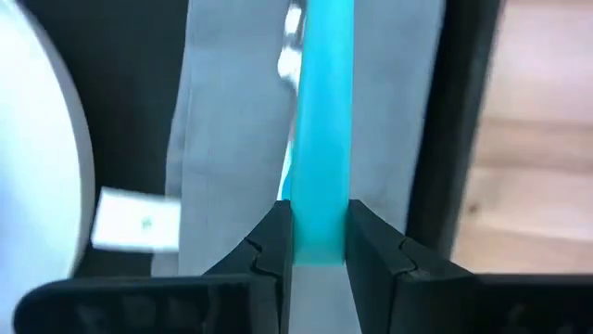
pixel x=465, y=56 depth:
5.9 in.
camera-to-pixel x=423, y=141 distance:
6.3 in.
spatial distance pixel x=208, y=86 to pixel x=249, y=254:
4.7 in.
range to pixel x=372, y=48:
5.9 in.
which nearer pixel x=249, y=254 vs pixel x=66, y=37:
Pixel x=249, y=254.
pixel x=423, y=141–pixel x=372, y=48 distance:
2.2 in.
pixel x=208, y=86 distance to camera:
6.3 in.
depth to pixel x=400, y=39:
5.8 in.
